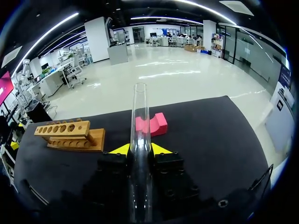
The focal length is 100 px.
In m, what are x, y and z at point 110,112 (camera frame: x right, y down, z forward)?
(-0.510, 0.056, 1.496)

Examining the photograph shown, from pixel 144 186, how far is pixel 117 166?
0.034 m

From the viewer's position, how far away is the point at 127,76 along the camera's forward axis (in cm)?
242.5

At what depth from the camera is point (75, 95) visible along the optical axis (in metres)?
2.036

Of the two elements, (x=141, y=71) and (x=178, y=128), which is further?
(x=141, y=71)

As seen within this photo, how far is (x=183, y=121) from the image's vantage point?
26.9 cm

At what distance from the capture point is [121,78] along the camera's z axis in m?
2.387

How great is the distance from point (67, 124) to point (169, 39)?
690.3 cm

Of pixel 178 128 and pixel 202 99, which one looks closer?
pixel 178 128

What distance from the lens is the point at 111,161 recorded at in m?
0.071

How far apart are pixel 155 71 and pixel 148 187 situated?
270.9 cm

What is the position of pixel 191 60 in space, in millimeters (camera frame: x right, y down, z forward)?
(1918, -1938, 3242)

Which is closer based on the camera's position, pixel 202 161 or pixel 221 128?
pixel 202 161

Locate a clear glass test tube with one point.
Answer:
(139, 126)

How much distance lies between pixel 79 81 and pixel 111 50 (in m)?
1.556

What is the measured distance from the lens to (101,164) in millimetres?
71

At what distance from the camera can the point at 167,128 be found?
23.2 centimetres

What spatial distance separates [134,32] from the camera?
495.6cm

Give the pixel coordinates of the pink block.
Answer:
(153, 125)
